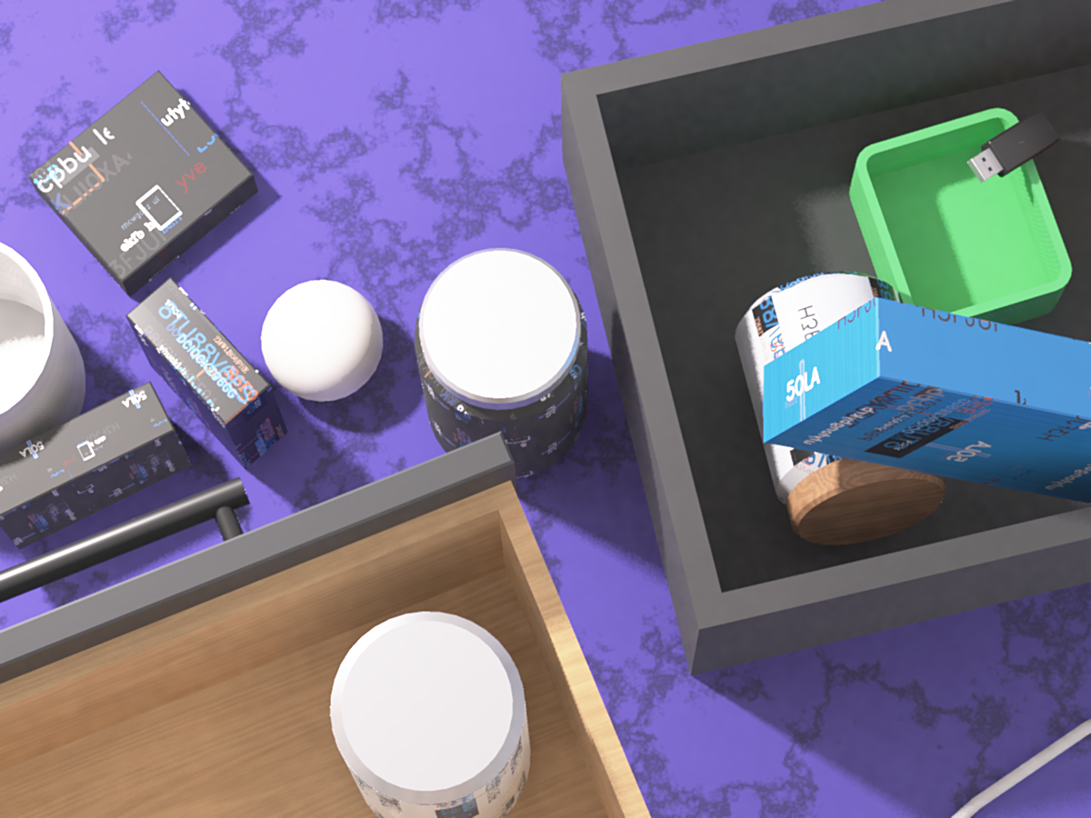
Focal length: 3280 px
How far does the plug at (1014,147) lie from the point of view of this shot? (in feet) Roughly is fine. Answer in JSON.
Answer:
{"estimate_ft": 5}
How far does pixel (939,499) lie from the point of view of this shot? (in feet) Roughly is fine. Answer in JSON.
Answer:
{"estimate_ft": 5}
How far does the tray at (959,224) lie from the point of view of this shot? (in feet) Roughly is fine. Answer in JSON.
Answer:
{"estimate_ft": 5}
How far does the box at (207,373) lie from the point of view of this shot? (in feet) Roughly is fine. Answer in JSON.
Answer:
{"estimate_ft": 5}
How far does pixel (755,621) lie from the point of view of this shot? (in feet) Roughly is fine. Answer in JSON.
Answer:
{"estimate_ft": 5}
